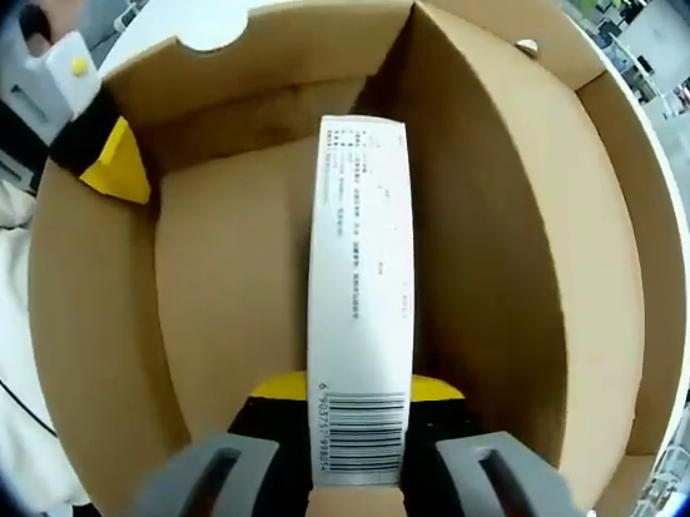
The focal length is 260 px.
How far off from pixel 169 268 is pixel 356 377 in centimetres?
12.2

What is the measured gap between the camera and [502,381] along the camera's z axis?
0.066m

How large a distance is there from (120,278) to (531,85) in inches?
7.69

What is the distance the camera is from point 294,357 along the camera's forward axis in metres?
0.124

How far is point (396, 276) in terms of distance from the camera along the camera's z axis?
7.0cm

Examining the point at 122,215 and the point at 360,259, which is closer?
the point at 360,259

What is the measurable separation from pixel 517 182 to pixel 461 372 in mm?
76

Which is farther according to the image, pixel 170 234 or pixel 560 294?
pixel 170 234

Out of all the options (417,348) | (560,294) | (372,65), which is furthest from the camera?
(417,348)

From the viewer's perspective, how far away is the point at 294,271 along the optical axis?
0.431 ft

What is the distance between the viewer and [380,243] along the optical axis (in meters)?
0.071

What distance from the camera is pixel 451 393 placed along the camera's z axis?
0.266 feet

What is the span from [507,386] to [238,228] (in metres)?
0.139

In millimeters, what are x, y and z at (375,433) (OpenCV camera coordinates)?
(8, 49, 62)

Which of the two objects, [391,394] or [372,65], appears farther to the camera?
[372,65]

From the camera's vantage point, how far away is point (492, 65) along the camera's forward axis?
0.194 feet

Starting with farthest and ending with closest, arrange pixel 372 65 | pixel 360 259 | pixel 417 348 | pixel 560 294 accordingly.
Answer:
pixel 417 348
pixel 372 65
pixel 360 259
pixel 560 294

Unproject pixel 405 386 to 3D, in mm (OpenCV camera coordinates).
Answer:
(16, 35, 64)

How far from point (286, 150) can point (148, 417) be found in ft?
0.543

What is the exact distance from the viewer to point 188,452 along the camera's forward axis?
4.4 cm

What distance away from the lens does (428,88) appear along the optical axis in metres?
0.078

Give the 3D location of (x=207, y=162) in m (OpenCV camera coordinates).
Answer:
(-0.084, -0.058, 0.137)

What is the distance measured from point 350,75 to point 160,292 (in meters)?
0.150
